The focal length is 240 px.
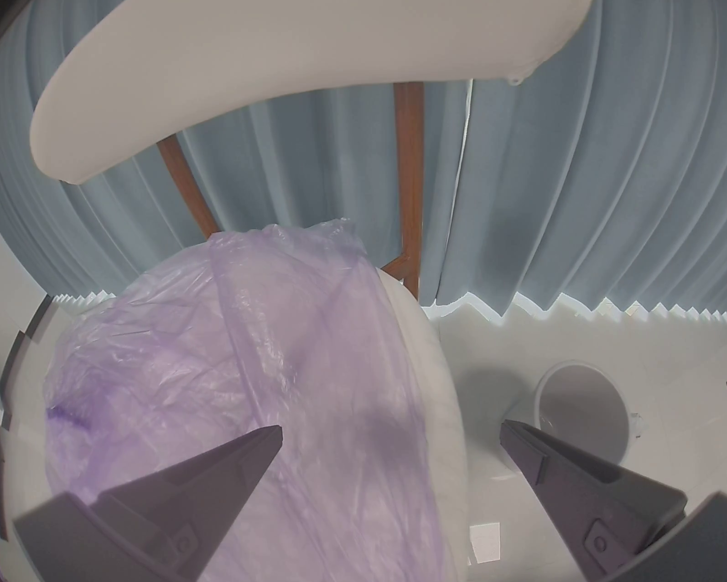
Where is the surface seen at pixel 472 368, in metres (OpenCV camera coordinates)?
(0.303, 0.214, 0.589)

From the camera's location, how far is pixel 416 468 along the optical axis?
12.8 centimetres

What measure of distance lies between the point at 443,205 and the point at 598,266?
58.5cm

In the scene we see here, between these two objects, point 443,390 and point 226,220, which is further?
point 226,220

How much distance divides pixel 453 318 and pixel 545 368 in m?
0.327

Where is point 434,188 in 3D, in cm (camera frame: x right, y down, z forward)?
(13.3, -19.9, 42.0)

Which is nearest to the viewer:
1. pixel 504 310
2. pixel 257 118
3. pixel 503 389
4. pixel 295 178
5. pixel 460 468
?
pixel 460 468

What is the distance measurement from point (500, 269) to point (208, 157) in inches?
29.94

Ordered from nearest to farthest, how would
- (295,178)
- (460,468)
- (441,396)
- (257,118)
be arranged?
(460,468) < (441,396) < (257,118) < (295,178)

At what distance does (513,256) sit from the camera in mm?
525

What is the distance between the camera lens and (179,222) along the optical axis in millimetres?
551

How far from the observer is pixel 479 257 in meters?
0.596

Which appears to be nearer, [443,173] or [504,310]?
[443,173]

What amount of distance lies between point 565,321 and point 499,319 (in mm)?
262

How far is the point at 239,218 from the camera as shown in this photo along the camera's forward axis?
1.799ft

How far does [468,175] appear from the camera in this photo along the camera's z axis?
0.393m

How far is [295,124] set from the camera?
38.6 cm

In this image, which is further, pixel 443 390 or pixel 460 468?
pixel 443 390

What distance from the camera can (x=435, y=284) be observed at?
24.36 inches

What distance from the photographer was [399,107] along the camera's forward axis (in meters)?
0.188

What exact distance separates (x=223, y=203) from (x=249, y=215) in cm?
6.9

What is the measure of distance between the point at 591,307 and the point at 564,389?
46.4 cm

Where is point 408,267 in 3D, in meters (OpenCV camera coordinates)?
(0.061, -0.032, 0.319)
